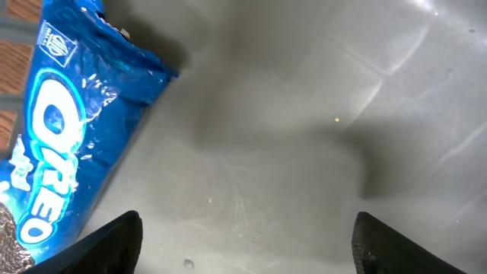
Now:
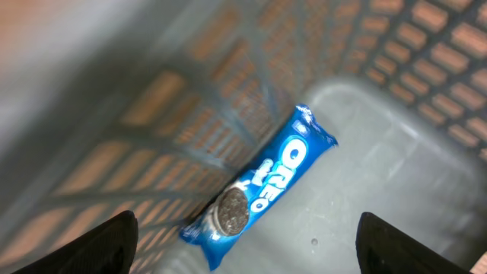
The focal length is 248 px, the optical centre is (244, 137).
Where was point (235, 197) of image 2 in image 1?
out of view
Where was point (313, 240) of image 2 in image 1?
[186, 262]
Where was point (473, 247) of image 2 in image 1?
out of view
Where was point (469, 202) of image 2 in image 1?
out of view
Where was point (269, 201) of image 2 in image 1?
[52, 222]
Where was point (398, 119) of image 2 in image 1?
out of view
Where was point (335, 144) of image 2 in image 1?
[190, 67]
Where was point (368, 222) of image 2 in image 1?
on the gripper
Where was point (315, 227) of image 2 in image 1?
[186, 241]
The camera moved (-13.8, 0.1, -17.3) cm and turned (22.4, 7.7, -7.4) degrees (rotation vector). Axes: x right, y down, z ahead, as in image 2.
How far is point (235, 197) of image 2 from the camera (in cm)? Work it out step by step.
Same point in image 1: out of view, so can't triangulate
Depth by eye ≈ 25.2 cm
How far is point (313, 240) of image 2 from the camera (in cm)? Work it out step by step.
Same point in image 1: (186, 262)
Lens distortion: small
Corrected for the turn = (186, 262) rotated by (-22.4, -7.7, 7.4) degrees = (89, 421)
Parallax in x = 89 - 313 = -224 px
Pixels from centre = 89 - 244 = -155 px
Depth = (focal length · move right - pixels from centre · move ahead) / parallax = (248 · (-13.8) - (-155) · (-17.3)) / (-224) = (-3422.4 - 2681.5) / (-224) = -6103.9 / (-224) = 27.2 cm
